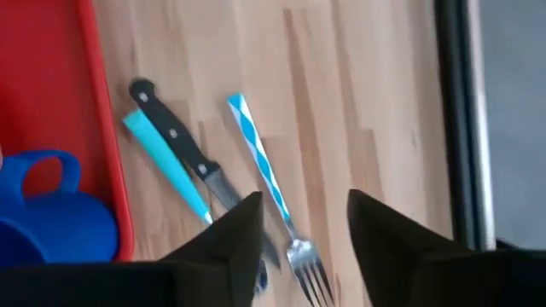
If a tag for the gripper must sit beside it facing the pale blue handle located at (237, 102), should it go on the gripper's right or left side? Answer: left
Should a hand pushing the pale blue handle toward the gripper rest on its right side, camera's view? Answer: no
